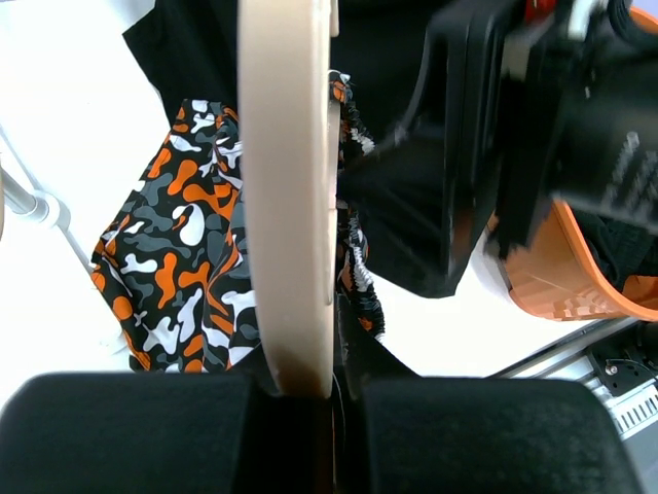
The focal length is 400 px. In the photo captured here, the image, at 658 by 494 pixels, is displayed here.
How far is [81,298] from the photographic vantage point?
445 millimetres

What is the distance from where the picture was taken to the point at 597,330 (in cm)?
55.5

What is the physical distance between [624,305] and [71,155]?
2.121 ft

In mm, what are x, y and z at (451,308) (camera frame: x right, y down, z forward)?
(159, 76, 525)

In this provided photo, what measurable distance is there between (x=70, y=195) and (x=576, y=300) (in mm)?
606

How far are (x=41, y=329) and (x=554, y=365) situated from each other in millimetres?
624

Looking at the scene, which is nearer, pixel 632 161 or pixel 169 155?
pixel 632 161

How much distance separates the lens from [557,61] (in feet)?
0.35

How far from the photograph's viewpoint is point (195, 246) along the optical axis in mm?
491

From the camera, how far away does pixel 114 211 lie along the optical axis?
19.40 inches

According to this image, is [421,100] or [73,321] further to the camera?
[73,321]

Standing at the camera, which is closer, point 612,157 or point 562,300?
point 612,157

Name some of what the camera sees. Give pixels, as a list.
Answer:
- pale wooden hanger (286,207)

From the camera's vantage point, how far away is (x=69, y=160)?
502mm

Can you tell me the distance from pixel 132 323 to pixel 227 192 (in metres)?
0.19

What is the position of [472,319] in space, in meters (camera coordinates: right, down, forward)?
(0.187, 0.091, 0.526)

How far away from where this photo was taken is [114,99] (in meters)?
0.54

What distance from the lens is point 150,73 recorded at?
0.55m
